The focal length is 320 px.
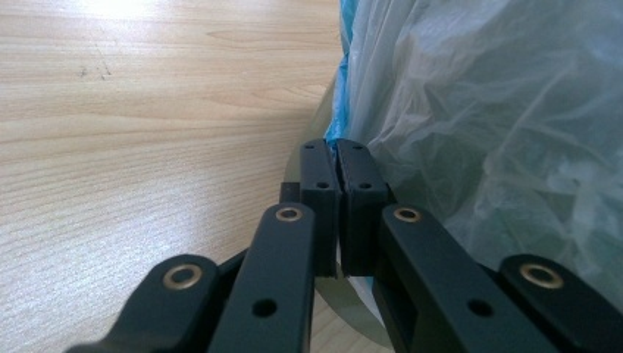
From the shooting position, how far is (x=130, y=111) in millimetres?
164

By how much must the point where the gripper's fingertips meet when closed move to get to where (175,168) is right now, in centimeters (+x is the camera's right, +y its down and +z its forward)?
(-7.3, 0.1, 5.3)

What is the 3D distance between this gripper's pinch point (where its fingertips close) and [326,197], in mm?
24

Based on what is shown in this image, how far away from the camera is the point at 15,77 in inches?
5.76

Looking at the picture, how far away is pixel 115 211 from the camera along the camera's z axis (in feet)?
0.454

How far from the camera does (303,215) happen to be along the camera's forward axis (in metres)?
0.076

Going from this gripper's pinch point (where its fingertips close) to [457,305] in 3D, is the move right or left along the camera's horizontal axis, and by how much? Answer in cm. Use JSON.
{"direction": "right", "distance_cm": 1.9}

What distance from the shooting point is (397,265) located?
0.067m

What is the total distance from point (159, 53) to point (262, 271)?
0.594 ft

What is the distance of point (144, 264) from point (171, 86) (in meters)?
0.103

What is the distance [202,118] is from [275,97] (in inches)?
2.21

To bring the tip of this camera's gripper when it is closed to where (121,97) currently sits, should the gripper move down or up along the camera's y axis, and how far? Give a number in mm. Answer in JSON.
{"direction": "up", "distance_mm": 36}

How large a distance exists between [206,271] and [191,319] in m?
0.011

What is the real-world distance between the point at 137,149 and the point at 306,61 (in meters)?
0.151

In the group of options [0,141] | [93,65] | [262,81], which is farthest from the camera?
[262,81]

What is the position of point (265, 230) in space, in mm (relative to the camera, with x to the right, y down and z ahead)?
(-10, 12, 70)

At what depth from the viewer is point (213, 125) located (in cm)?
18.4

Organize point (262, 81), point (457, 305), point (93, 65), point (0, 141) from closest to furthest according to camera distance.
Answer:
point (457, 305) < point (0, 141) < point (93, 65) < point (262, 81)

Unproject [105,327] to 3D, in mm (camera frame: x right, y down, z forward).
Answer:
(-77, 56, 118)

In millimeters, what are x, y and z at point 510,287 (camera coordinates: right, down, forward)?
(36, 20, 58)

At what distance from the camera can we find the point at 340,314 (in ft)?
0.531

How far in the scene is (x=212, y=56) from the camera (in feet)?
0.688

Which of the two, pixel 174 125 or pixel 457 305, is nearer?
pixel 457 305

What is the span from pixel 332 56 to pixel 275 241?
242 mm

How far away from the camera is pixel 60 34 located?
0.167 m

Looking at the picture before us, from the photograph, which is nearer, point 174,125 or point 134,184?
point 134,184

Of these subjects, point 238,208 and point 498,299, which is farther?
point 238,208
